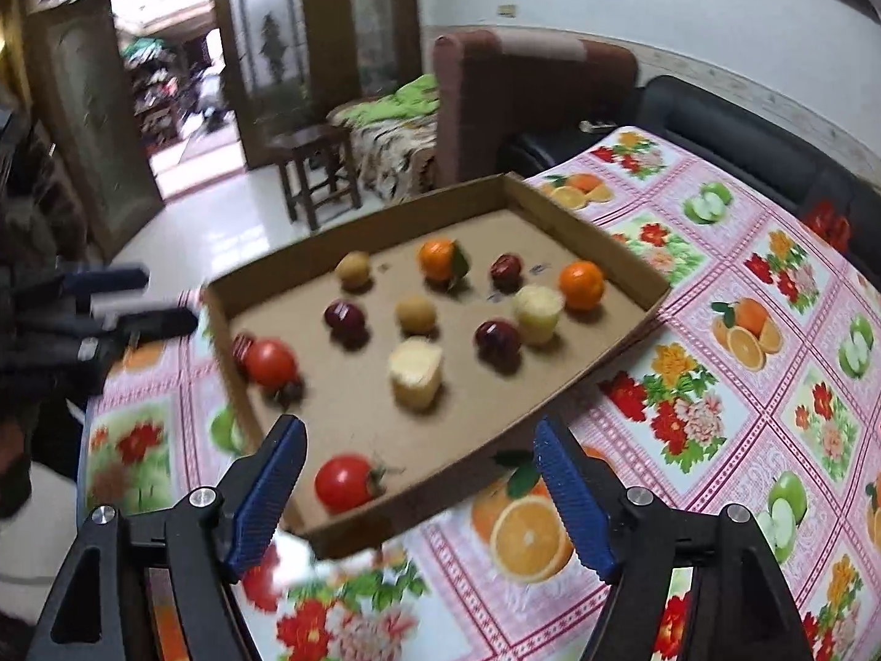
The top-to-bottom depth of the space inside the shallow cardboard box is 3.0 cm.
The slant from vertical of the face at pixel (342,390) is 88 deg.
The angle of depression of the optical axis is 49 deg.
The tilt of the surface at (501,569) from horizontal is 0 deg.
